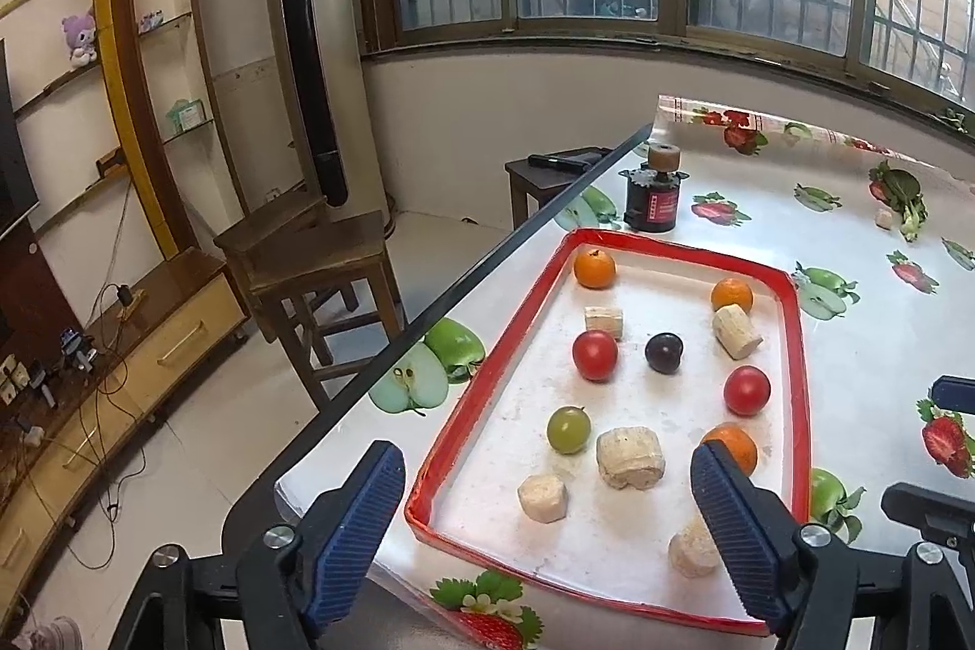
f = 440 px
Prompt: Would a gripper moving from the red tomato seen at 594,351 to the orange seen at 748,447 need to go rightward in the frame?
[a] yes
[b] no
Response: a

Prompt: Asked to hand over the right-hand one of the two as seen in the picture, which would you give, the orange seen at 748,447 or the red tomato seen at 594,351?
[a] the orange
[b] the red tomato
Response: a

